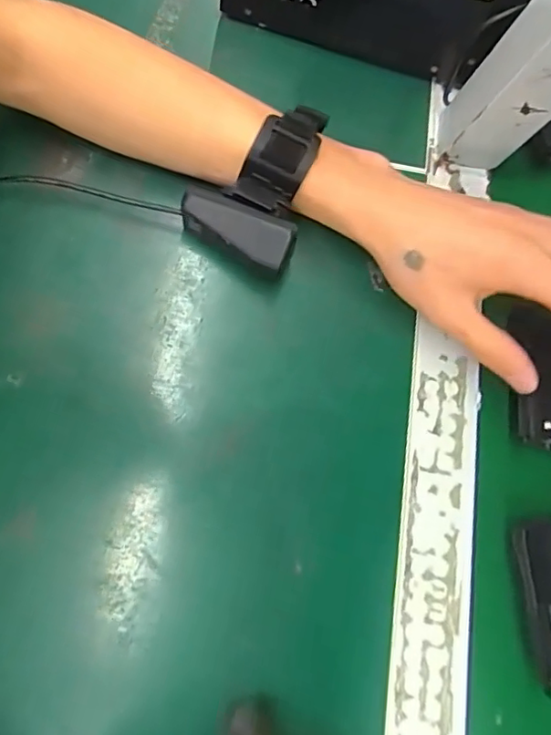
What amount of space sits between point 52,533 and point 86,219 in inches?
7.43

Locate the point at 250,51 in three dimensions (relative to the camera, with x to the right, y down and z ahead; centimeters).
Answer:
(-1.9, -24.4, 38.6)

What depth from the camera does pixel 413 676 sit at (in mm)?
336

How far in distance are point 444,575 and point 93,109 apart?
1.073 feet

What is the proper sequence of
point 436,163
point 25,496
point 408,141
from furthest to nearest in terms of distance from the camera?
1. point 408,141
2. point 436,163
3. point 25,496

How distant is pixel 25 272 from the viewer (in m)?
0.330

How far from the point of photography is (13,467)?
0.326 m

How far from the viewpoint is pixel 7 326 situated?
1.066 ft

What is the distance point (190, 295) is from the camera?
0.337m

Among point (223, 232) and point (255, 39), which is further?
point (255, 39)

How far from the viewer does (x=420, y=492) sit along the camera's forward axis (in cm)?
34.8

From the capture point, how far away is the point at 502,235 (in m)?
0.296

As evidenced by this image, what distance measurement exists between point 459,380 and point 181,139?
221 millimetres

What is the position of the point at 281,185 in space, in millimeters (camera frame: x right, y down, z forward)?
(2, -108, 307)

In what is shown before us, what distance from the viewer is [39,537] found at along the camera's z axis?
0.328 metres

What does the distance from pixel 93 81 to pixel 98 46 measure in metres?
0.020

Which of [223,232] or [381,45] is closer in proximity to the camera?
[223,232]

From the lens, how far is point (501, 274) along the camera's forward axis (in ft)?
0.984

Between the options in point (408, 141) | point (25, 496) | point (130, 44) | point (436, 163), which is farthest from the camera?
point (408, 141)

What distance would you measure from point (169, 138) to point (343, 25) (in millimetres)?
151

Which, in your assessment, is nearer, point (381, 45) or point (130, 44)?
point (130, 44)

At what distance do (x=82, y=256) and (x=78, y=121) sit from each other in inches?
3.29

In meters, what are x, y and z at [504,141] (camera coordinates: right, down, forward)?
(0.140, -0.143, 0.337)
